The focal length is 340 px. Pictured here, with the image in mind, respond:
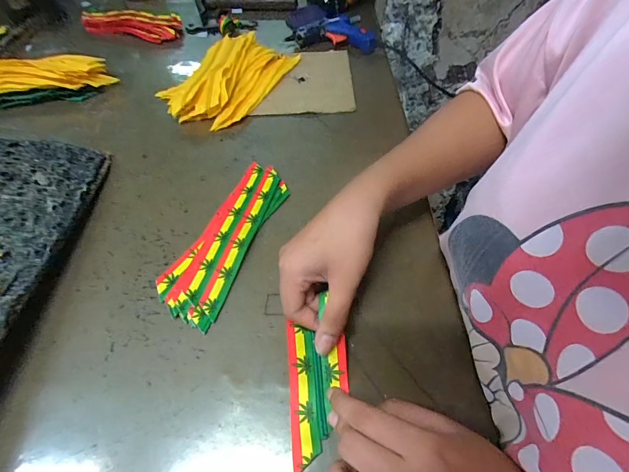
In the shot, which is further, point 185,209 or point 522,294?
point 185,209

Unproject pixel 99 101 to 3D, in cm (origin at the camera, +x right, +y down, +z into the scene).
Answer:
(-31.1, -19.4, 49.5)

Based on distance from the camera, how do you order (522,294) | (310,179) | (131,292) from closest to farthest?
(522,294) < (131,292) < (310,179)

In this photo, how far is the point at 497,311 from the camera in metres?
0.22

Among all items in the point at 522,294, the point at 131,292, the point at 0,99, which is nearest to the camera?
the point at 522,294

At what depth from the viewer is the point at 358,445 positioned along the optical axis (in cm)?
20.3

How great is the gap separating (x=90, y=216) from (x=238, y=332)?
0.21m

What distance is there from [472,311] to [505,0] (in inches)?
19.23

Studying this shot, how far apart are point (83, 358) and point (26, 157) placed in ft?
0.85

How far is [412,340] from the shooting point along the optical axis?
285 millimetres

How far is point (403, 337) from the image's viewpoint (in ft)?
0.94

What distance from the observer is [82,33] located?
2.097 ft

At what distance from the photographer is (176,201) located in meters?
0.38

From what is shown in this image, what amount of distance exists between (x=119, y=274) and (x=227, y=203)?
12.6 cm

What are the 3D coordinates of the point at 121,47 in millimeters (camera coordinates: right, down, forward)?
(-347, -339, 616)

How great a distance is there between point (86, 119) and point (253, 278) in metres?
0.36

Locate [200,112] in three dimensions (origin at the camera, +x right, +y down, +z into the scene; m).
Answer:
(-0.153, -0.164, 0.458)

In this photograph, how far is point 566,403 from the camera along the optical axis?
16.9 centimetres

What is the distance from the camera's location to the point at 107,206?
0.38 meters

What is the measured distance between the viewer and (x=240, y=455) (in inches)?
9.46

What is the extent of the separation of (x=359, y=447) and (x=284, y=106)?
41.2cm

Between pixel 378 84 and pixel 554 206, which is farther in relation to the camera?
pixel 378 84

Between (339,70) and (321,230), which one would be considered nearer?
(321,230)
